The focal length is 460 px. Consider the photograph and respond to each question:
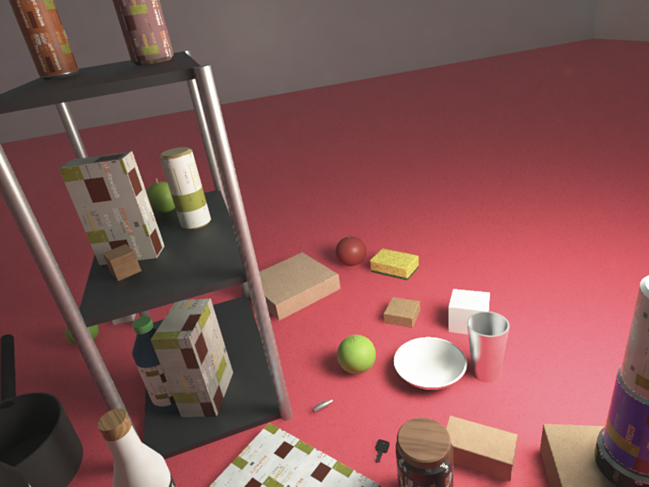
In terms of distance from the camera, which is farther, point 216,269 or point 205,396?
point 205,396

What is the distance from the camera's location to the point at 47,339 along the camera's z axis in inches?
41.62

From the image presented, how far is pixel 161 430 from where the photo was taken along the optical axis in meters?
0.76

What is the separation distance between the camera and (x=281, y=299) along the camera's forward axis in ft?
3.28

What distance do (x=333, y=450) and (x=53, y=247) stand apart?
1283mm

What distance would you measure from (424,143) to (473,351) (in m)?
1.40

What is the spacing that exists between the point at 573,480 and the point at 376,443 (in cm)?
26.5

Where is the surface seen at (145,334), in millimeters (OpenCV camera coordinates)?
(-290, 147, 738)

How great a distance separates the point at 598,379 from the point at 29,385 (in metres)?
1.06

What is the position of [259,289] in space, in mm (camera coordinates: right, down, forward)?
(-91, 64, 637)

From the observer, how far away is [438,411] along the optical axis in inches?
28.79

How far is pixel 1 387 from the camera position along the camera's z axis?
2.545 feet

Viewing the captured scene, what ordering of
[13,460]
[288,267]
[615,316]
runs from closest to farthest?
[13,460] < [615,316] < [288,267]

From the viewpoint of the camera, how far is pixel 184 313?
0.75m

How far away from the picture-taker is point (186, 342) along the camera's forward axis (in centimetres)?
69.5

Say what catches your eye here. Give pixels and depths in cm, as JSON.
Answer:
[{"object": "cup", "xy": [487, 346], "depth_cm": 72.4}, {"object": "box", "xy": [483, 447], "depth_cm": 62.4}, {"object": "sponge", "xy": [394, 264], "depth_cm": 108.0}]

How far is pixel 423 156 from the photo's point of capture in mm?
1846

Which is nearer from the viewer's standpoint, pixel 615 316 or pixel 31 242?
pixel 31 242
